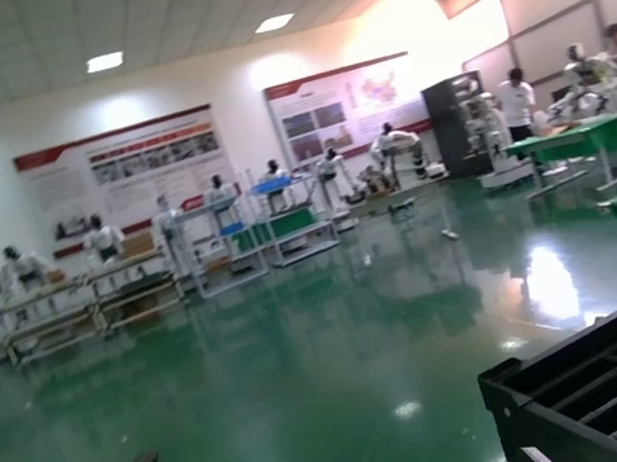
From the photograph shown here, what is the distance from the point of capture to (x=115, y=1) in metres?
5.652

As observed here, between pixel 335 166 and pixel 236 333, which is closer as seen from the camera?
pixel 236 333

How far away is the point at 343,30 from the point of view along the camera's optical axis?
28.824ft

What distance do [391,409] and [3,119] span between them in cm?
688.7

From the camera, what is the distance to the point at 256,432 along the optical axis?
2.680m

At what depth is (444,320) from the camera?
3.286 metres

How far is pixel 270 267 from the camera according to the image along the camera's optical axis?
7071 mm

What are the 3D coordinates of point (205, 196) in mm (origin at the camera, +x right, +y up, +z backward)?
(-1503, 503, -7471)

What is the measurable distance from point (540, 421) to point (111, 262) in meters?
6.755

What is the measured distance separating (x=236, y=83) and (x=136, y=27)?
2.040 metres

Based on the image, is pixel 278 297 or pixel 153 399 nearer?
pixel 153 399

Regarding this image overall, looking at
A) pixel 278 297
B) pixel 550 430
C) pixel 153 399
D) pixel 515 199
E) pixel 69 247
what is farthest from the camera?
pixel 69 247

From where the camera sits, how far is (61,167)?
7.172 metres

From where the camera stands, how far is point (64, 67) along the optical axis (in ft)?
22.166

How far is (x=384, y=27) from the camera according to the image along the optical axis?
8997 mm

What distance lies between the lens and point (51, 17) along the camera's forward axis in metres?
5.505

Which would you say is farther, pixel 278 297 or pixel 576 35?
pixel 576 35

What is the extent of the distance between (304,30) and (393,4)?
1.784 m

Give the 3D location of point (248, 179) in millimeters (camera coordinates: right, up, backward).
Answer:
(-872, 757, -7561)

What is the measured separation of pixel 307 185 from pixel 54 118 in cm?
370.2

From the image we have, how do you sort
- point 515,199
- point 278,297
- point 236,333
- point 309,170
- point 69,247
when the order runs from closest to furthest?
1. point 236,333
2. point 278,297
3. point 515,199
4. point 69,247
5. point 309,170

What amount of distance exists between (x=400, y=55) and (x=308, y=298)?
5882mm

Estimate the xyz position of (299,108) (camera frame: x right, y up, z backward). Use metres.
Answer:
(-0.143, 2.019, -8.470)
